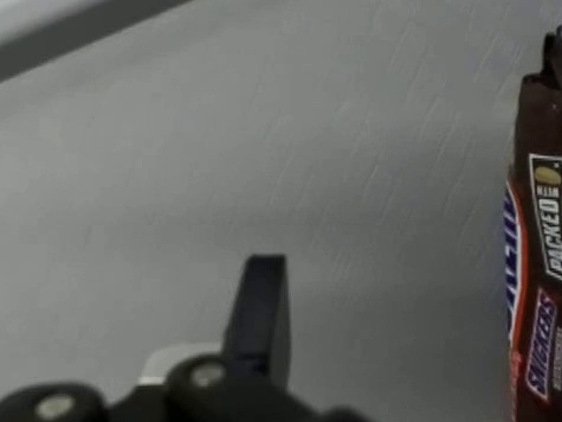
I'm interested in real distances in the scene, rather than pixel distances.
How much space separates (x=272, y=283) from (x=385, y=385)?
144 mm

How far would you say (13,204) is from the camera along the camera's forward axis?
0.270 meters

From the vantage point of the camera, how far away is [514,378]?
25.8cm

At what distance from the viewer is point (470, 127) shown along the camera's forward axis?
0.251 metres

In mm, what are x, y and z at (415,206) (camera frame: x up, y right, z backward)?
(1, 41, -259)

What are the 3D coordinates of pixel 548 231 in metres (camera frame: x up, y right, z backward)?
(-0.006, 0.073, -0.231)

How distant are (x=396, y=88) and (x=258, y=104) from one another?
0.134ft

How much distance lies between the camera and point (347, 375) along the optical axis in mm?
277

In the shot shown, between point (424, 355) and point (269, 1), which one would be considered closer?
point (269, 1)

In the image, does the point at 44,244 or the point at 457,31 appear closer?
the point at 457,31

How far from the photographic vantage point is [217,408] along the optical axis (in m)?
0.107

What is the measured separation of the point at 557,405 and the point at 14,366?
169mm

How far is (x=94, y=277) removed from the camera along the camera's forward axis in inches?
10.82

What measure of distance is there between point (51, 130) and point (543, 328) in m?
0.155

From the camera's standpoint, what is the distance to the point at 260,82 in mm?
253

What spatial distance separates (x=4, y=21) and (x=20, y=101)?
0.029 m

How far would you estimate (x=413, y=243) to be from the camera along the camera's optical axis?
0.861 feet

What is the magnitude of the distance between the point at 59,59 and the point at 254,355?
0.160 m

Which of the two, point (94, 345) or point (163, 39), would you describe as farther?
point (94, 345)

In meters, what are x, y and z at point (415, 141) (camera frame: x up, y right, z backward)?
(0.021, 0.040, -0.254)

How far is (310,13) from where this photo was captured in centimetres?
24.6
